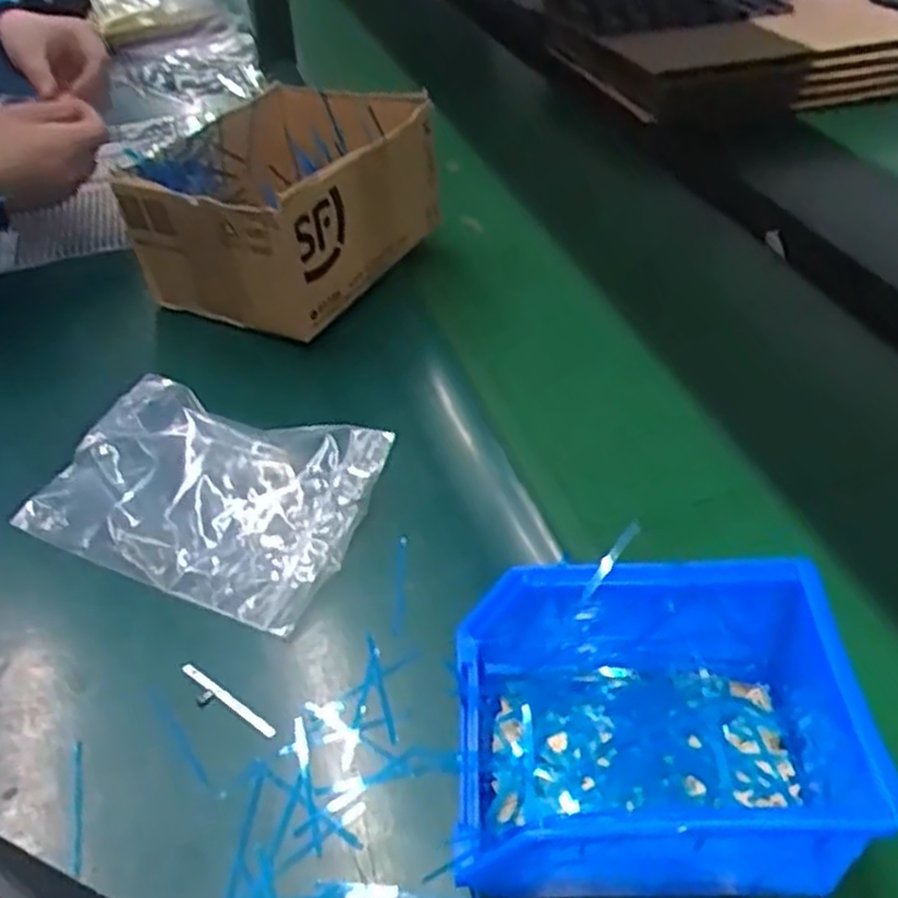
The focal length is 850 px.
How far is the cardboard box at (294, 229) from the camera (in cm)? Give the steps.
Edge pixels: (118, 208), (439, 210)
Physical size ≈ 24.9 cm
Apparent size = √((439 − 118)² + (210 − 208)²) = 321 px
Distance = focal length × physical size / apparent size = 850 × 24.9 / 321 = 65.9 cm
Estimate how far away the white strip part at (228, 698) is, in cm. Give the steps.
Edge pixels: (181, 669), (273, 738)
Physical size ≈ 5.1 cm
Apparent size = √((273 − 181)² + (738 − 669)²) = 115 px
Distance = focal length × physical size / apparent size = 850 × 5.1 / 115 = 37.7 cm
